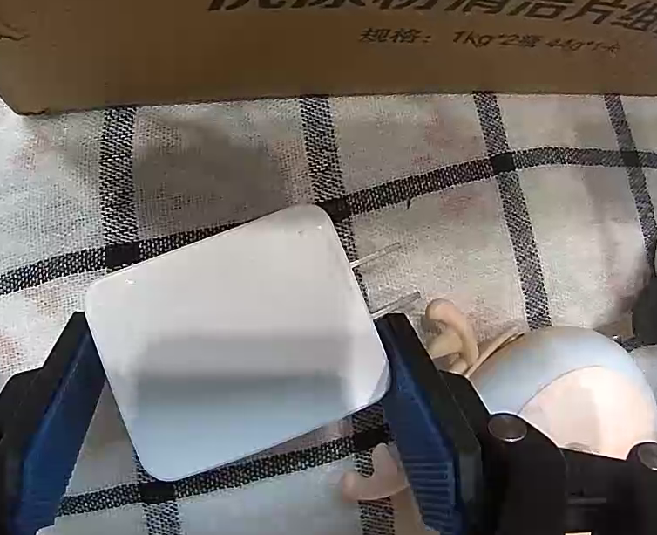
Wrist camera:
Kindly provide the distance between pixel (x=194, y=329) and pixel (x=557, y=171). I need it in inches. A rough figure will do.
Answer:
4 in
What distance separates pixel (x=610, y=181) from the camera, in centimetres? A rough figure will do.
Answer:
15 cm
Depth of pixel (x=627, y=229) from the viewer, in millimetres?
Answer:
151 mm
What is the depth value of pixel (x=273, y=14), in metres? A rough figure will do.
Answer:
0.09 m
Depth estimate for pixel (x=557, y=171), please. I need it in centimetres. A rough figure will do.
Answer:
15 cm
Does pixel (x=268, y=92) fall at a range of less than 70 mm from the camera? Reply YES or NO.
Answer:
NO
